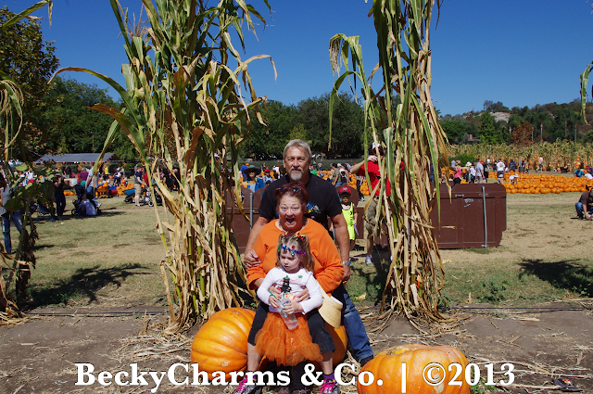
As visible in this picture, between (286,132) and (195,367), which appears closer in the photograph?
(195,367)

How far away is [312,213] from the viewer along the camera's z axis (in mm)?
3221

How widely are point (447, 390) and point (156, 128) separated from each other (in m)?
2.99

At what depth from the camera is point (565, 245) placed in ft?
25.7

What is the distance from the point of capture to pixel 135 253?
8.22 meters

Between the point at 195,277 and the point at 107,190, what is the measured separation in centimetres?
1962

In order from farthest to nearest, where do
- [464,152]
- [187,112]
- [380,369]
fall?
[464,152], [187,112], [380,369]

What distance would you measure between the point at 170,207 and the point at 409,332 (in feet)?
7.88

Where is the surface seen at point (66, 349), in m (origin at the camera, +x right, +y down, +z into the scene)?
(-1.99, 1.31, 3.69)

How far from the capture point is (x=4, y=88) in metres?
4.25

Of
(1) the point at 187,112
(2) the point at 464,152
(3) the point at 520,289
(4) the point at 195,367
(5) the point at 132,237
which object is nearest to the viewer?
(4) the point at 195,367

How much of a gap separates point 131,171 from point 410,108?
43291 mm

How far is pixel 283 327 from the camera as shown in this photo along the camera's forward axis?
2680 mm

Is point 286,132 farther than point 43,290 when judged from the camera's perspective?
Yes

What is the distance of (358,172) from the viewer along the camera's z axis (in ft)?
17.2

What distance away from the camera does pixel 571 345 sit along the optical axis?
3.47 m

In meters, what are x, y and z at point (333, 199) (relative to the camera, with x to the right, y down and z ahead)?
(0.28, 0.02, 3.25)

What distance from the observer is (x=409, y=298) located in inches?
157

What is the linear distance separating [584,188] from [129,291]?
1952 centimetres

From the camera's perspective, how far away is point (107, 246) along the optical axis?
358 inches

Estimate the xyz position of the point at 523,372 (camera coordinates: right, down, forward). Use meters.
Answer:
(1.63, 1.26, 3.06)

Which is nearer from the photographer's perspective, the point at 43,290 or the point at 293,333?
the point at 293,333

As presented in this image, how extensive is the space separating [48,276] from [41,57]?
810cm
